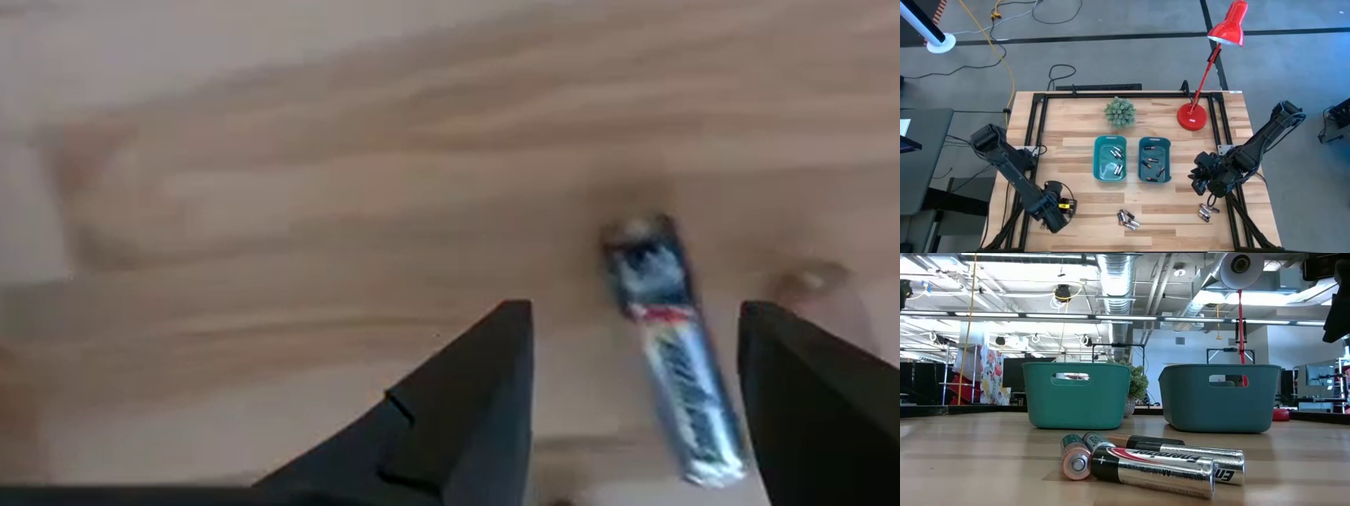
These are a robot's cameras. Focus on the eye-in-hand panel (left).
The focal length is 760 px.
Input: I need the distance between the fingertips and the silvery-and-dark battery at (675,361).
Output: Approximately 0.026m.
